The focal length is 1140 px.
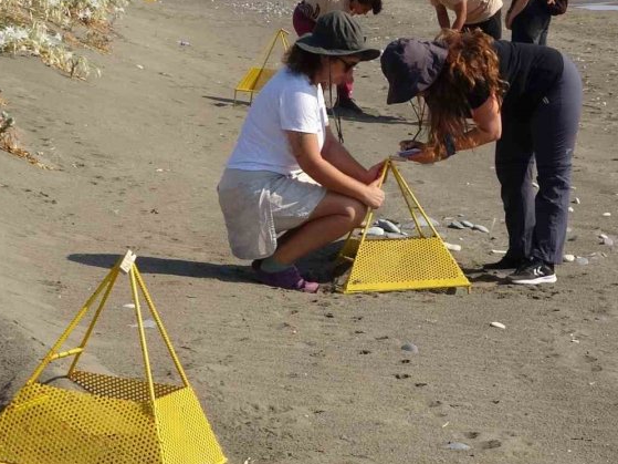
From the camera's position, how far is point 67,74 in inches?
442

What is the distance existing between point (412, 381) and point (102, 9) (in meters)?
11.7

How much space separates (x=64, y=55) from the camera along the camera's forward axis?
11399mm

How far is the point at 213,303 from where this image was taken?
5.57 m

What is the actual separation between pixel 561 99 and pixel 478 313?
1.19 metres

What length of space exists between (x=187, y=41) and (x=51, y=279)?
12414 millimetres

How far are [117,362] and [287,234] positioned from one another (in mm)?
1607

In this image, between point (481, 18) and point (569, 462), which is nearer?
point (569, 462)

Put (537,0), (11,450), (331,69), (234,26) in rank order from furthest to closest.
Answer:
1. (234,26)
2. (537,0)
3. (331,69)
4. (11,450)

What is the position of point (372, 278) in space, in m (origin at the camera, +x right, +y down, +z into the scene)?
(0.33, 0.24, 5.96)

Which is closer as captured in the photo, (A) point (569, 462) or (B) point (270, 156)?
(A) point (569, 462)

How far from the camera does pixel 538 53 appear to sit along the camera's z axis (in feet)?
18.9

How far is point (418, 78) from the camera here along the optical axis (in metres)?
5.27

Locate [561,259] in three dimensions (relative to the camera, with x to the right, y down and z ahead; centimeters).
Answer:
(138, 15, 621)

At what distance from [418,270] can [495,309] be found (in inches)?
19.6

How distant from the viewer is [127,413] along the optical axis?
3830mm

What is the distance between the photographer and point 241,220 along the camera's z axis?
19.2 feet

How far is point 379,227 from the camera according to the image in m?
7.05

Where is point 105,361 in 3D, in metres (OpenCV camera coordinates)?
(-0.82, 0.52, 4.62)

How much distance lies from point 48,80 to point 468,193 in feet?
14.4

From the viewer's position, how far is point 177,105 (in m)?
11.5

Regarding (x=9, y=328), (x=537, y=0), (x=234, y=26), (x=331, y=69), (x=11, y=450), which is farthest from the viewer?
(x=234, y=26)

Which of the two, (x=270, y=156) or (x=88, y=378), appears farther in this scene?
(x=270, y=156)
